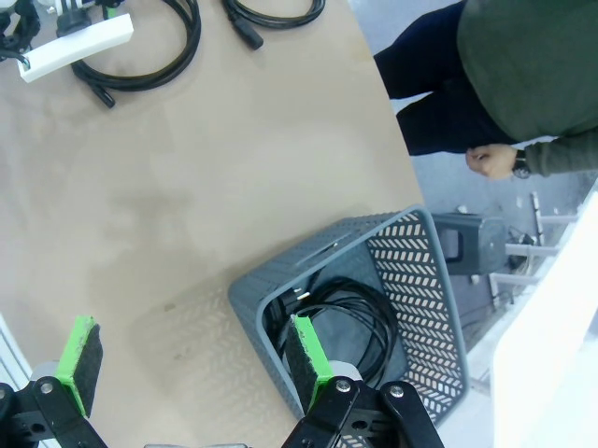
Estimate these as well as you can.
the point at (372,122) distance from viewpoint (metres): 0.385
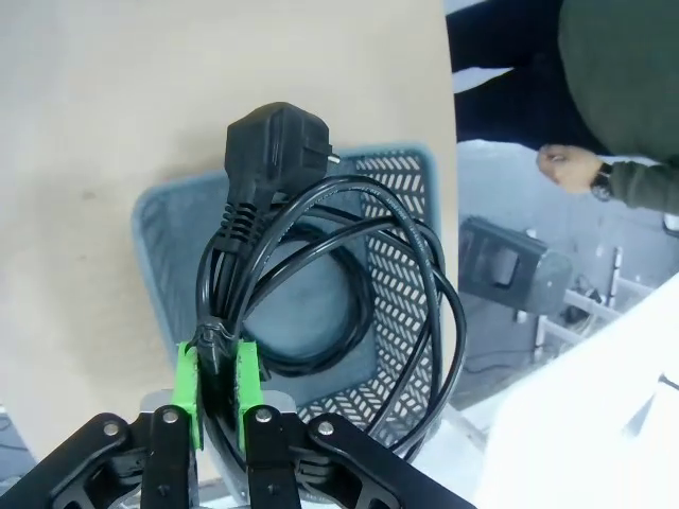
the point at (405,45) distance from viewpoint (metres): 0.334
